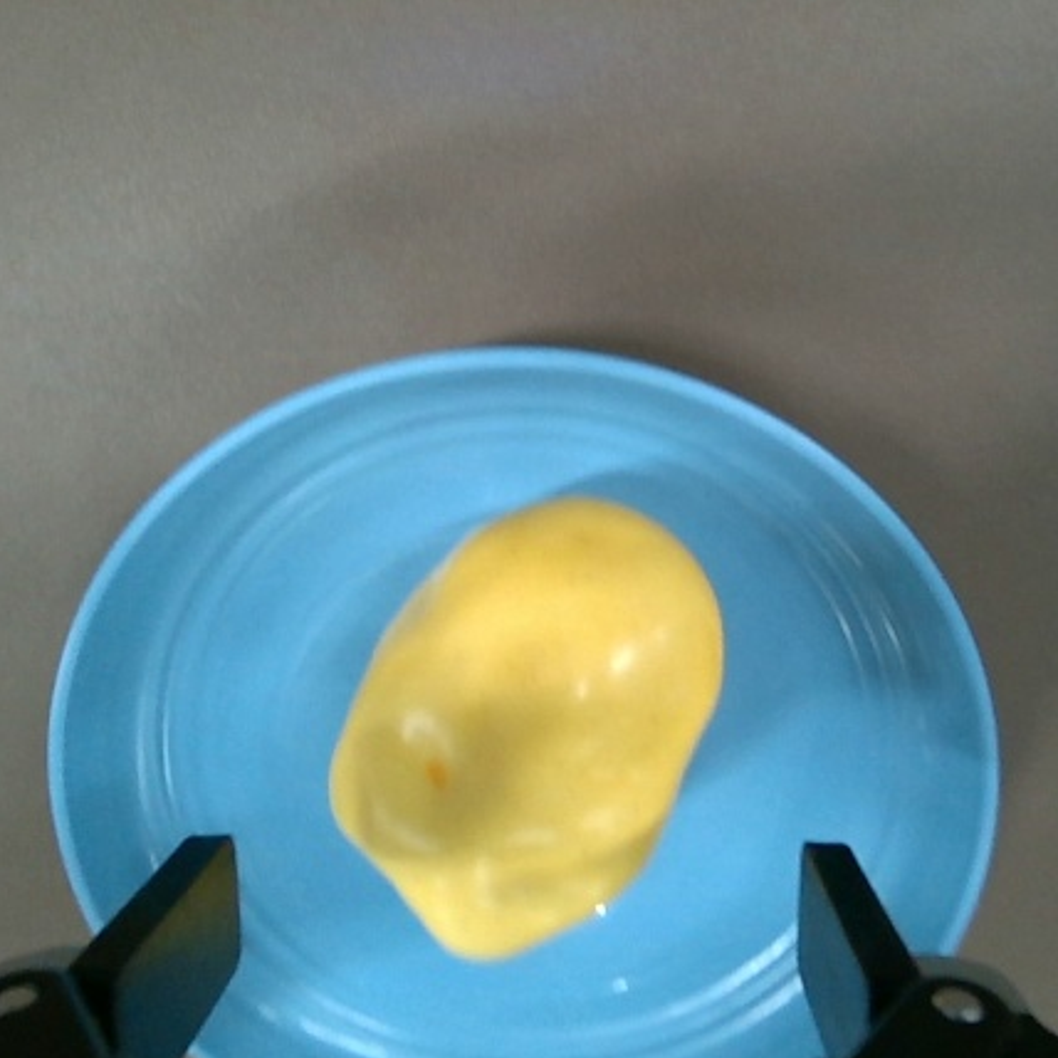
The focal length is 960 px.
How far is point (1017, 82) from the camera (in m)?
0.18
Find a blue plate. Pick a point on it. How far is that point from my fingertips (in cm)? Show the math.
Where the fingertips would meet: at (526, 863), depth: about 16.4 cm
Blue plate: at (233, 611), depth: about 20.3 cm
Forward = object depth - fingertip depth = 20.3 - 16.4 = 3.9 cm
Right of the fingertips: about -6.5 cm
Down from the fingertips: about -3.9 cm
Distance = sqrt(forward^2 + right^2 + down^2) = sqrt(3.9^2 + (-6.5)^2 + (-3.9)^2) = 8.5 cm
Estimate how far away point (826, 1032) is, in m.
0.13
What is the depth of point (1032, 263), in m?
0.19
